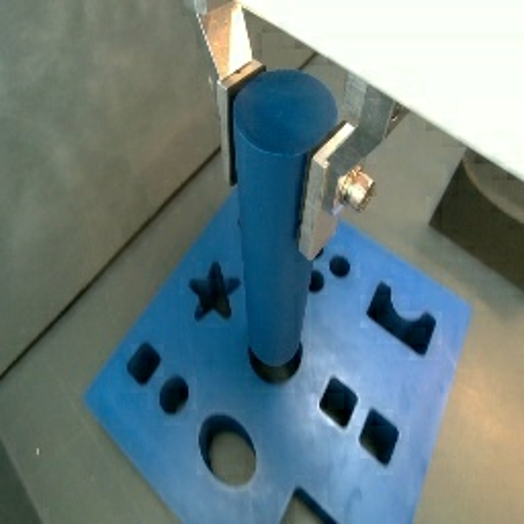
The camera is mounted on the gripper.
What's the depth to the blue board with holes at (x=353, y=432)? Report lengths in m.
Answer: ~0.23 m
